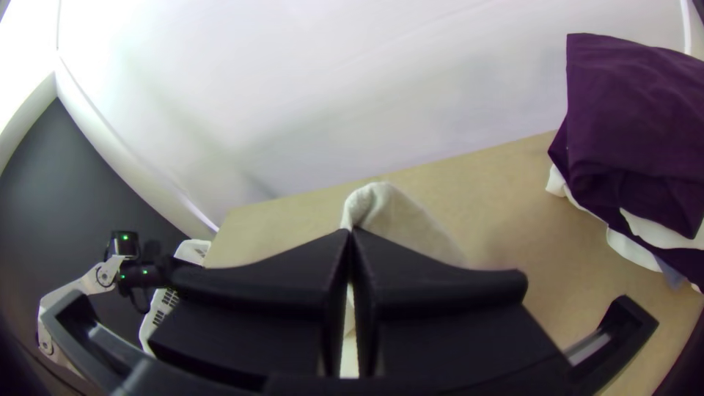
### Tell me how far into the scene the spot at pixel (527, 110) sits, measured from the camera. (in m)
0.386 m.

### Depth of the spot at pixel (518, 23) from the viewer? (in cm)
28.7 cm.

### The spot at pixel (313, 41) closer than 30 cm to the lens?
No.

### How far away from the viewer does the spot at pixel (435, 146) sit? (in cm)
50.9 cm.

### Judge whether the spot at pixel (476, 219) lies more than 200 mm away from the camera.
Yes.

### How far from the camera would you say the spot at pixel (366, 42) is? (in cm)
39.4 cm.

